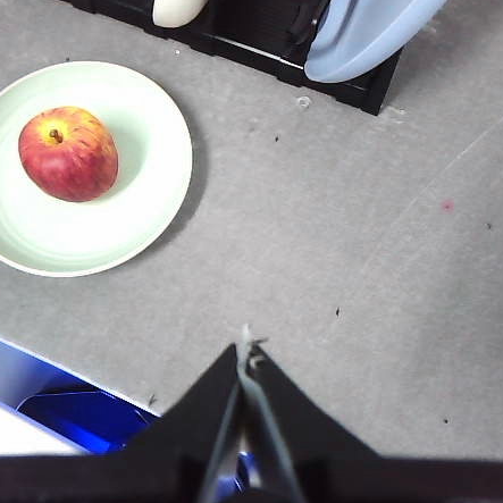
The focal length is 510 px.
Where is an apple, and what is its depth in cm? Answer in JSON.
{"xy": [67, 153], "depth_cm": 38.3}
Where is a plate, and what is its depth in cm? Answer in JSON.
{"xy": [140, 203], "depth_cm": 43.8}
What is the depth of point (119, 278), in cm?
42.5
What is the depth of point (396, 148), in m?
0.45
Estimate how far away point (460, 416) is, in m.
0.39
